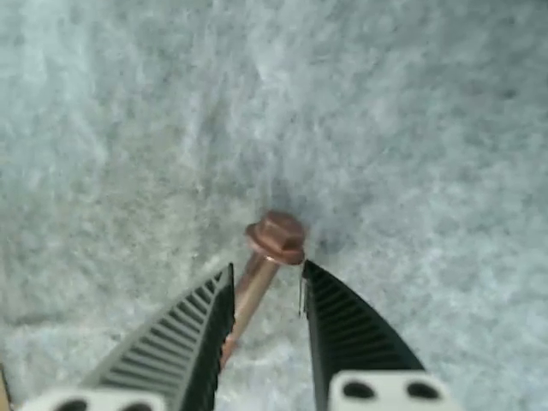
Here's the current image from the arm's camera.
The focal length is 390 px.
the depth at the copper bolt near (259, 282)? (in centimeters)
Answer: 12.5 centimeters.
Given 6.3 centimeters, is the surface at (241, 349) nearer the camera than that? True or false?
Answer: False.
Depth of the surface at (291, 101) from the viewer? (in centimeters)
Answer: 12.2 centimeters.
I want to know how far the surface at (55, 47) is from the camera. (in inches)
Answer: 5.1 inches.
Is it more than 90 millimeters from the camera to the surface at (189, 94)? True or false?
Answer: True.
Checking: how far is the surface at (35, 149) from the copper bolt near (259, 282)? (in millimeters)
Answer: 96 millimeters.
